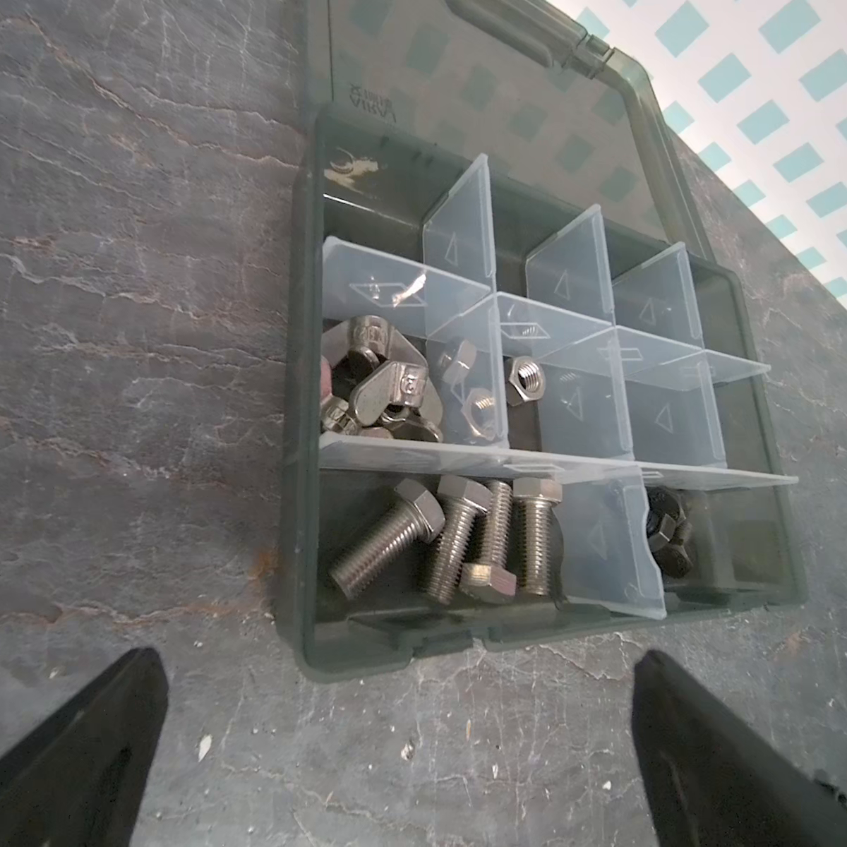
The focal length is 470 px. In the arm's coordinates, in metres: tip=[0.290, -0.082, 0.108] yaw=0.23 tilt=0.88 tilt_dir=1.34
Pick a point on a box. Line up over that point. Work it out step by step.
Box: pixel (301, 558)
Spot straight below the gripper: (301, 644)
Error right in the picture ≈ -0.002 m
Error up in the picture ≈ 0.023 m
Picture right, in the arm's axes = (cos(yaw), sin(yaw)) = (cos(0.23), sin(0.23)) = (0.974, 0.228)
Picture up, in the arm's axes = (-sin(yaw), cos(yaw)) = (-0.228, 0.974)
Move = error right × picture right + error up × picture up = -0.002 × (0.974, 0.228) + 0.023 × (-0.228, 0.974) = (-0.007, 0.022) m
Target = tip + move = (0.290, -0.082) + (-0.007, 0.022) = (0.283, -0.060) m
Distance to move = √((-0.007)² + 0.022²) = 0.023 m
Already lined up (within 0.02 m)? 0.023 ≥ 0.02, so no
